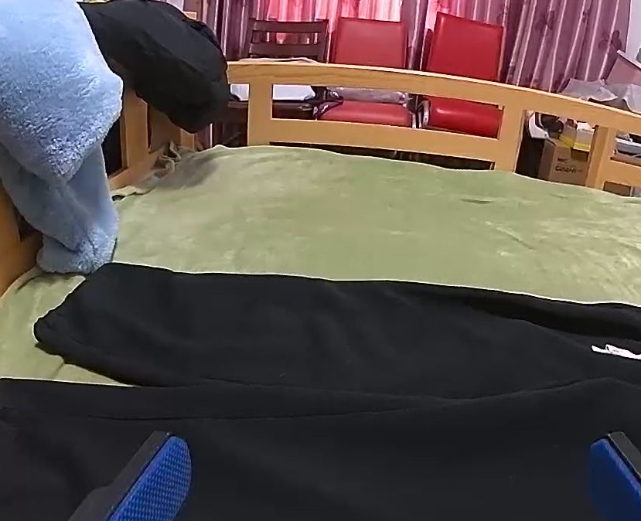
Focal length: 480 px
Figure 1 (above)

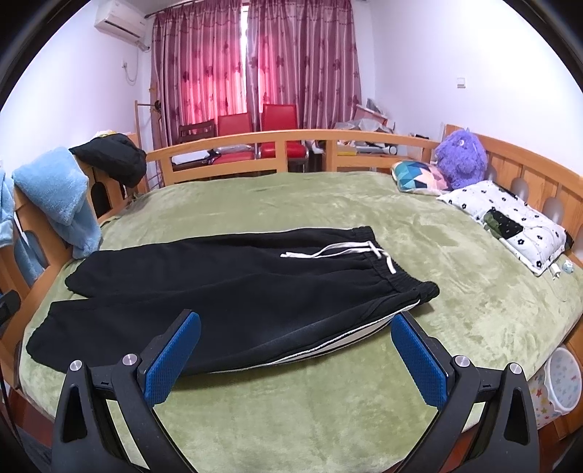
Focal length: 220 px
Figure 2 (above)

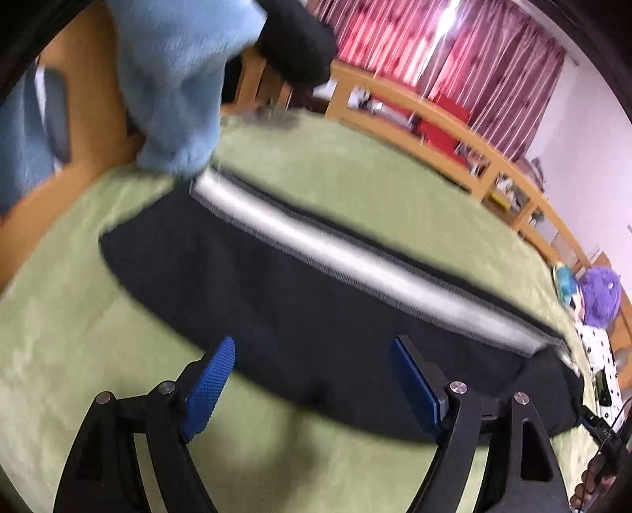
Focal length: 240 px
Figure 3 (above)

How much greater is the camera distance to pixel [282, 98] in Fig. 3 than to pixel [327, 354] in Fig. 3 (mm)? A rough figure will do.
Behind pixel [327, 354] in Fig. 3, at a greater camera distance, sits pixel [282, 98] in Fig. 3, by 533 mm.
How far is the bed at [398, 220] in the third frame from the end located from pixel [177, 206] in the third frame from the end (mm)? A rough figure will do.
Measured point to point, the bed at [398, 220] in the third frame from the end and pixel [177, 206] in the third frame from the end are 438 mm apart.
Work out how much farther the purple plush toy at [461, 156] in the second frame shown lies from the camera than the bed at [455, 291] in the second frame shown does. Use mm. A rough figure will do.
The depth gap between the bed at [455, 291] in the second frame shown and the farther purple plush toy at [461, 156] in the second frame shown is 502 mm.
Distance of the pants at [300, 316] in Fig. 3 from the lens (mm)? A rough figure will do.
The range from the camera to the pants at [300, 316] in Fig. 3 is 228 mm.
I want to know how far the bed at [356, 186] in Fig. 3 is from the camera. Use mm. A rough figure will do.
Seen from the camera, the bed at [356, 186] in Fig. 3 lies at a depth of 490 mm.
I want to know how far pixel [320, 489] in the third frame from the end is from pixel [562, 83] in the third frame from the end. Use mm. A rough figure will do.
The distance of pixel [320, 489] in the third frame from the end from pixel [562, 83] in the third frame from the end is about 2608 mm.
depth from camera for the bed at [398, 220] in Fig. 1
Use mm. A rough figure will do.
Along the camera's viewing axis, the bed at [398, 220] in Fig. 1 is 897 mm out.
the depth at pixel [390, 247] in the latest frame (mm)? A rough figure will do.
From the lens, pixel [390, 247] in the latest frame is about 342 mm away.
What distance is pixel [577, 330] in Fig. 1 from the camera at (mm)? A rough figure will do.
The distance between the lens and pixel [577, 330] in Fig. 1 is 560 mm.
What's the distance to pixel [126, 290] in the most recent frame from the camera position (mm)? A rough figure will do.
The distance between the lens and pixel [126, 290] in the most recent frame is 186 mm.
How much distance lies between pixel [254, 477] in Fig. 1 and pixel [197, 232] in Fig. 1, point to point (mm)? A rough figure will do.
The actual distance between pixel [254, 477] in Fig. 1 and pixel [197, 232] in Fig. 1 is close to 535 mm.
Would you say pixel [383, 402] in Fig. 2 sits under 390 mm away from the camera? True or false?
True.
